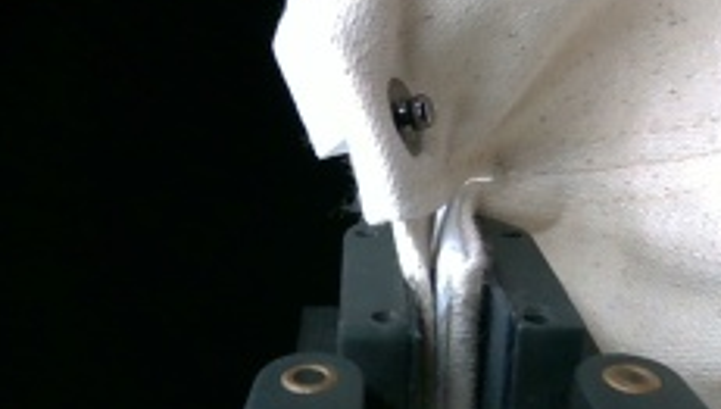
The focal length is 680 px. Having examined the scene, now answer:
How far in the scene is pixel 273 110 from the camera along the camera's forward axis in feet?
3.78

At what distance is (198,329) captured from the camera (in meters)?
1.11

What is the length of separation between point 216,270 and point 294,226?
0.498 feet

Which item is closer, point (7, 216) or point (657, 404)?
point (657, 404)

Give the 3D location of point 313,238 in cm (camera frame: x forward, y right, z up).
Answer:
(118.4, -8.1, -6.1)

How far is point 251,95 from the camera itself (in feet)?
3.73

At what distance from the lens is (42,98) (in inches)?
39.75

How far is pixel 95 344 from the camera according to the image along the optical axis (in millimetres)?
1042

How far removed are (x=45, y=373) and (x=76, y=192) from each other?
0.28 meters

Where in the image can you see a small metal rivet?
(410, 107)

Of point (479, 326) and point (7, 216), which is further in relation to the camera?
point (7, 216)

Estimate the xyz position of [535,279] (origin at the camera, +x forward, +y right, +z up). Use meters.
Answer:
(0.088, 0.023, -0.010)

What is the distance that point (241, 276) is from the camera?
1135 millimetres

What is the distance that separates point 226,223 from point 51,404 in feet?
1.25

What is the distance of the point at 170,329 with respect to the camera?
108.8 centimetres

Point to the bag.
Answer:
(713,135)

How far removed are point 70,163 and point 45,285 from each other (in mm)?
186

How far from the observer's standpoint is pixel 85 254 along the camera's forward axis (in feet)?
3.40
